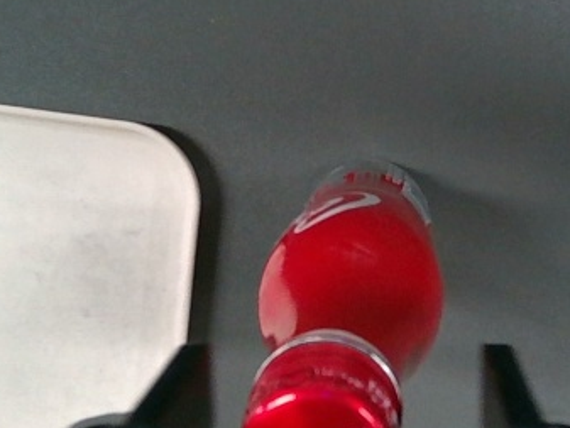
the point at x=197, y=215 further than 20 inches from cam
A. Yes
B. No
B.
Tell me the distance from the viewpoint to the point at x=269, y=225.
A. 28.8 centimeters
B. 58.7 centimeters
A.
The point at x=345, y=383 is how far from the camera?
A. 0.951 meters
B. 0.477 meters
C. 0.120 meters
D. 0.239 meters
C.
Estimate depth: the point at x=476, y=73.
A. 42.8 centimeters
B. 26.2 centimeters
B.
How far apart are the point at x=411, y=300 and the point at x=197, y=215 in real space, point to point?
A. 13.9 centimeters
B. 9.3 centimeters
A.
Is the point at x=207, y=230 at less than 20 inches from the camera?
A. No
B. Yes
B.
